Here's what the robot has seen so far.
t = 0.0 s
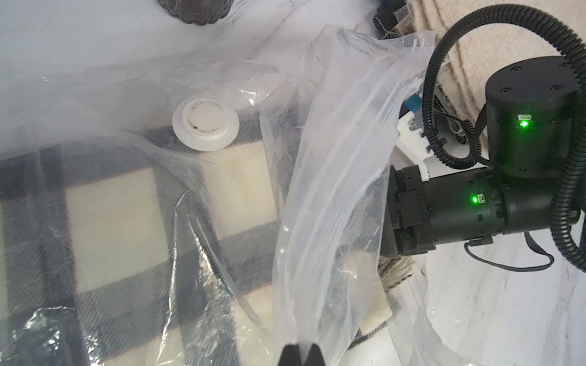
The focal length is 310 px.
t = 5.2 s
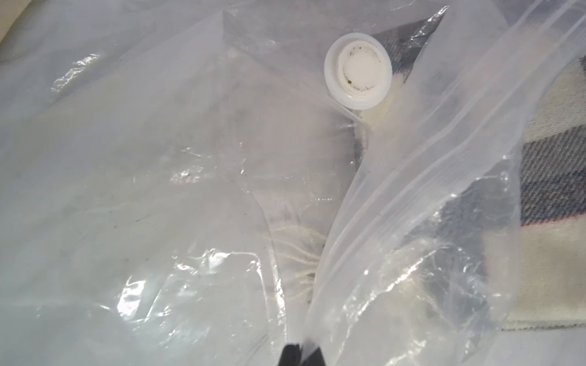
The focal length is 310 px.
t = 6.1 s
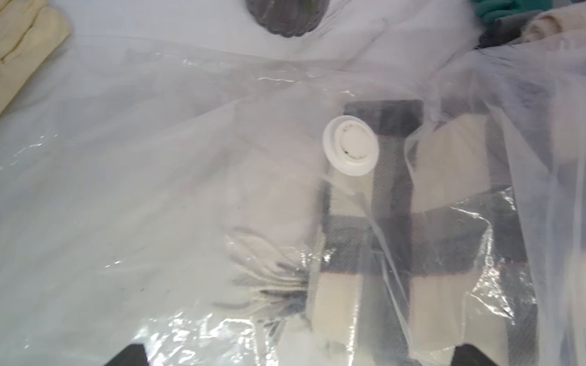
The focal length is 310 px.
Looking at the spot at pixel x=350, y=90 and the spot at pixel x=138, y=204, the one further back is the spot at pixel x=350, y=90.
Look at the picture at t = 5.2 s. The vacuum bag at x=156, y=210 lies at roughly 10.3 inches from the camera.
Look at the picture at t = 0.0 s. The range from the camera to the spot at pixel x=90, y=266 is 11.0 inches.
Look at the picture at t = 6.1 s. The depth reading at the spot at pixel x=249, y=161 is 12.6 inches.
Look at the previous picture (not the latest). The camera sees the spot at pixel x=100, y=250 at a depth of 9.7 inches.
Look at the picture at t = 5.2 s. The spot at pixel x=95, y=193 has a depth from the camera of 10.1 inches.
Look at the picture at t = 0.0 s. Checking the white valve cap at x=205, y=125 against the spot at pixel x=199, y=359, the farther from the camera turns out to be the white valve cap at x=205, y=125.
